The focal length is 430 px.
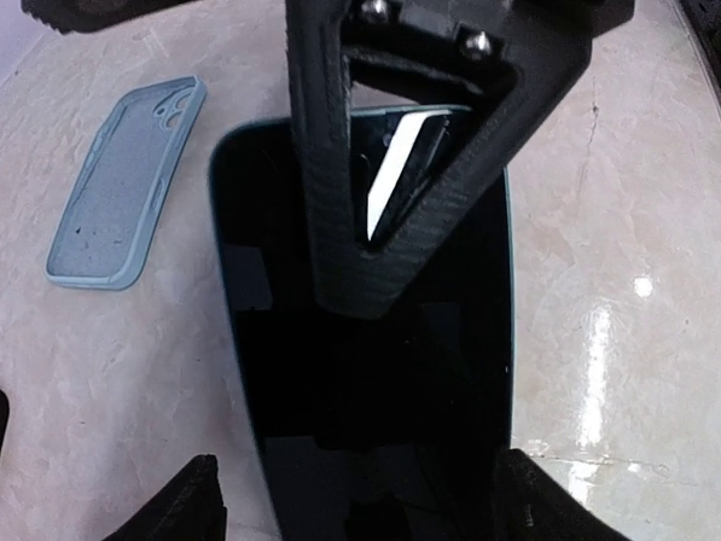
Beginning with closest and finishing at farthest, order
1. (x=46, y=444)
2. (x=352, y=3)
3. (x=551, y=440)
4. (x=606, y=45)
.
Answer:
(x=352, y=3)
(x=551, y=440)
(x=46, y=444)
(x=606, y=45)

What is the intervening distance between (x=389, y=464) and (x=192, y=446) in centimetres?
9.7

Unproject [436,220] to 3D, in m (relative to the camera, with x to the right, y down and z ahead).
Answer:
(0.016, -0.010, 0.087)

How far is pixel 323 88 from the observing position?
0.247 feet

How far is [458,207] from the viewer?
87 mm

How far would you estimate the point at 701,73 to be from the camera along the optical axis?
0.21 metres

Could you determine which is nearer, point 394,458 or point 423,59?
point 423,59

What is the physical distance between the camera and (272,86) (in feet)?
0.81

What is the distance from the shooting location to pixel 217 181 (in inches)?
3.68

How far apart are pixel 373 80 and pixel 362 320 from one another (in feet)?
0.19

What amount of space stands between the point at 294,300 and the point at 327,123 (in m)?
0.04

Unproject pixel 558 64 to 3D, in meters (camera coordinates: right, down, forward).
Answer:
(0.040, -0.041, 0.073)

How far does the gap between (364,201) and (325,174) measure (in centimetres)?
1.1

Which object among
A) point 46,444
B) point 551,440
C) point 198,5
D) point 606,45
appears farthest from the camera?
point 198,5

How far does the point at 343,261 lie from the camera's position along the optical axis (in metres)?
0.09

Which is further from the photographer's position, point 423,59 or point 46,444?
point 46,444

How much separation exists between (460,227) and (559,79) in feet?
0.13

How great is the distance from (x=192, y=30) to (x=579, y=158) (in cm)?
30.7

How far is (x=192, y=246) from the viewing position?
203 millimetres

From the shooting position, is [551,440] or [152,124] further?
[152,124]

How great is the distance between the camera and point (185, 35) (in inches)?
11.65

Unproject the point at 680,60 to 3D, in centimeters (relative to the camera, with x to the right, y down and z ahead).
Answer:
(22.9, -14.8, 21.8)

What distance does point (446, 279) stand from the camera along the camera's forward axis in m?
0.10
